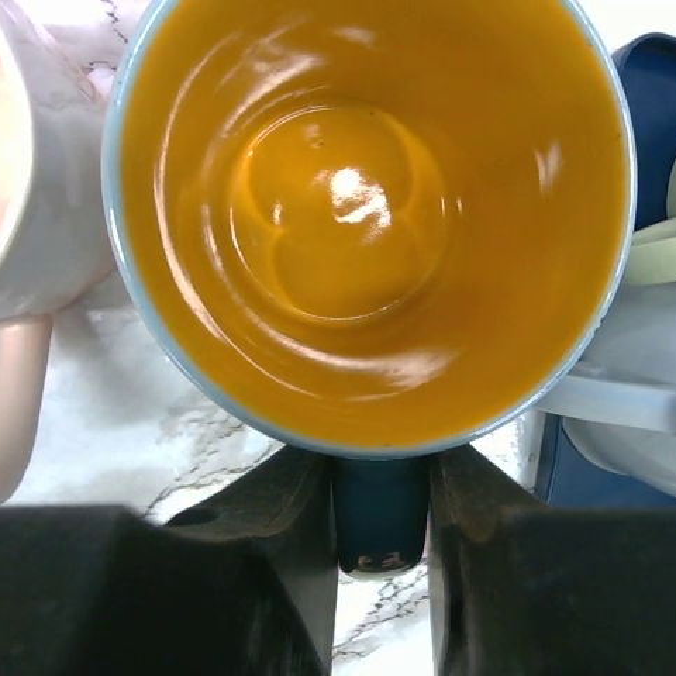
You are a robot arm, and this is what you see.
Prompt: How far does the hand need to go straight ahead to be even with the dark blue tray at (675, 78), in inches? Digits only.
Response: 5.3

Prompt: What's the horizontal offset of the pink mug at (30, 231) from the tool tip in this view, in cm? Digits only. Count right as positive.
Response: -6.7

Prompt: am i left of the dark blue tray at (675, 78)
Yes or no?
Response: yes

